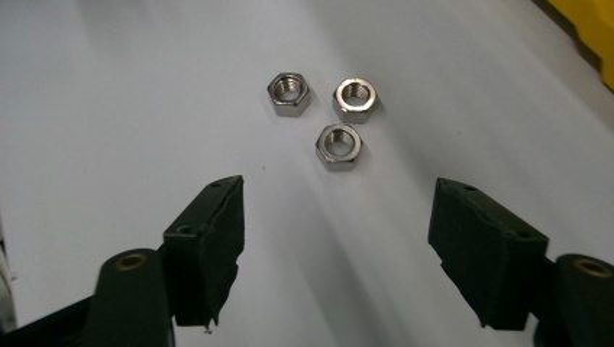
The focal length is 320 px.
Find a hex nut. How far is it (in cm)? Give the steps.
Location: (339, 140)
Edge pixels: (316, 148), (361, 148)
Apparent size = 361 - 316 = 45 px
True size: about 2.2 cm
Distance = focal length * true size / apparent size = 320 * 2.2 / 45 = 15.6 cm
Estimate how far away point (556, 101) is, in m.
0.169
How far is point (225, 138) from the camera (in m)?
0.177
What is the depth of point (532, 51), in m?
0.181
